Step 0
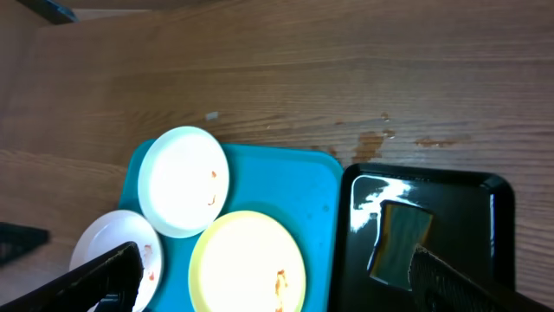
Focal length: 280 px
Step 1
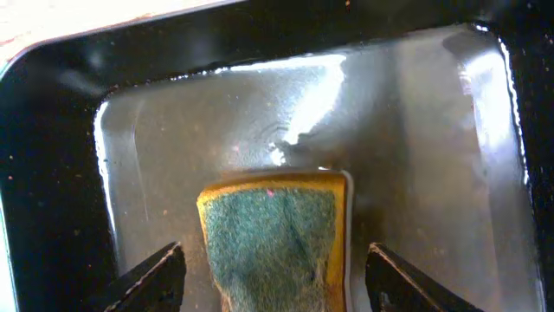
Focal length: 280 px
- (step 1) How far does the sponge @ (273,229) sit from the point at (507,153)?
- About 9.1 cm.
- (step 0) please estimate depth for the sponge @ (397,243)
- Somewhere near 33.8 cm.
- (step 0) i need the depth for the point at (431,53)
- I'd say 40.9 cm.
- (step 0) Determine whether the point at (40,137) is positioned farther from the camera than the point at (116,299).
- Yep.
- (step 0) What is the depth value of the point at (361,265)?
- Somewhere near 36.6 cm.
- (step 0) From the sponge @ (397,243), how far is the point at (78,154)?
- Best guess: 67.0 cm.
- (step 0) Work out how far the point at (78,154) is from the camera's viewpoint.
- 63.0 cm, roughly.
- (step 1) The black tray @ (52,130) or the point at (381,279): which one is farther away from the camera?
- Probably the black tray @ (52,130).
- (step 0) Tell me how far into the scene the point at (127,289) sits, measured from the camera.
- About 8.7 cm.
